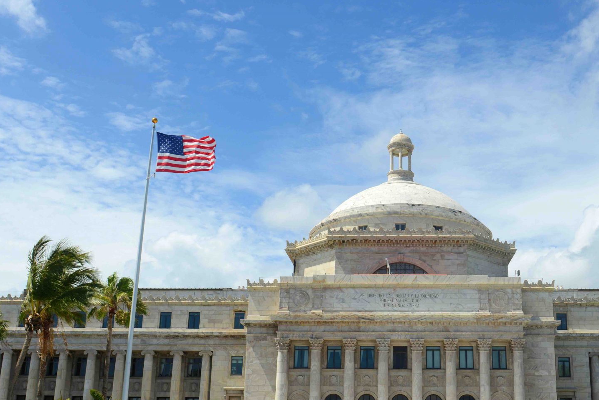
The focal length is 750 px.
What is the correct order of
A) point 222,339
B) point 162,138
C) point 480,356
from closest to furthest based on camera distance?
point 162,138
point 480,356
point 222,339

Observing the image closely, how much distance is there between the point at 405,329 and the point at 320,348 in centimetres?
713

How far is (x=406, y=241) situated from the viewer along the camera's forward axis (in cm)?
6716

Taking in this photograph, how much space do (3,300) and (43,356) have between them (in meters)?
34.5

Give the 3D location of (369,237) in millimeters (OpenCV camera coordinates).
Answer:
(6278, 3414, 67236)

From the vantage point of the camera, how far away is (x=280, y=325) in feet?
201

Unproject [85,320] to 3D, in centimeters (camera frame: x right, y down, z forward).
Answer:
(-1874, 1075, 6846)

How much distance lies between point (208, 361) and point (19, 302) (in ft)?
64.1

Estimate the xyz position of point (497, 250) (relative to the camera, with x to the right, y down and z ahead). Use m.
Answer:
(18.78, 4.79, 69.54)

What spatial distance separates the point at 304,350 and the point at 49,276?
26675 millimetres

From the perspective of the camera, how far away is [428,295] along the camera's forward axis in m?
61.2

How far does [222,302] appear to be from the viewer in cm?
7143

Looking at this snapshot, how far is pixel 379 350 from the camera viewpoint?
195 ft

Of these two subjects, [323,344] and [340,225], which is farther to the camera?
[340,225]

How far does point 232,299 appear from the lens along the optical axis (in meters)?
71.5

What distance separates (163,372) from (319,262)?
18028 mm

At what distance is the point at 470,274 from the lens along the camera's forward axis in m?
64.1

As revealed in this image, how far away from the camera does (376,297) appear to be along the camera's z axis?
6167 cm

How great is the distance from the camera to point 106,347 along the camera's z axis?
212 feet

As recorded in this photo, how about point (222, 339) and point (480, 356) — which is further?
point (222, 339)

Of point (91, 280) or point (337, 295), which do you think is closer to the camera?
point (91, 280)

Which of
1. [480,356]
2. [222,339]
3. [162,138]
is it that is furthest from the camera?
[222,339]

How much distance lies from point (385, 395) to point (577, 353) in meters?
19.7
